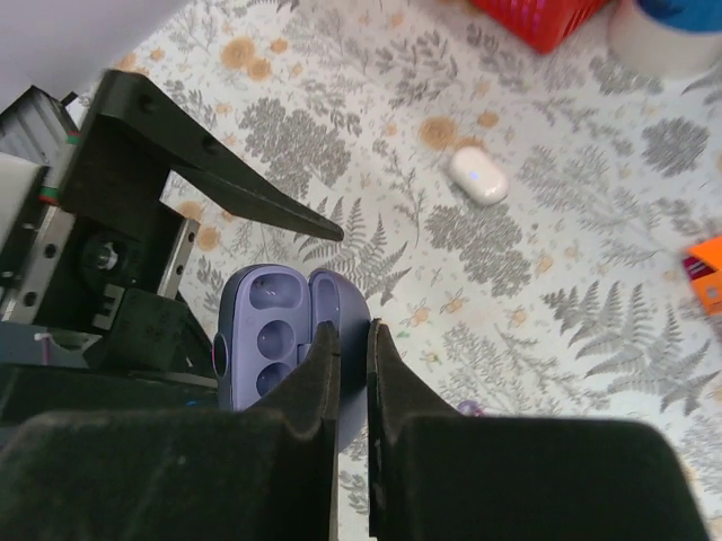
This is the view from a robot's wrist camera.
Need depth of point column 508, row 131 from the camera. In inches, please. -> 18.3 in
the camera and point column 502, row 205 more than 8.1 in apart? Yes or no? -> Yes
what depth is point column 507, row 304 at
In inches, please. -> 16.9 in
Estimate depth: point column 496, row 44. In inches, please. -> 19.2 in
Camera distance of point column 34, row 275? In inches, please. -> 6.8 in
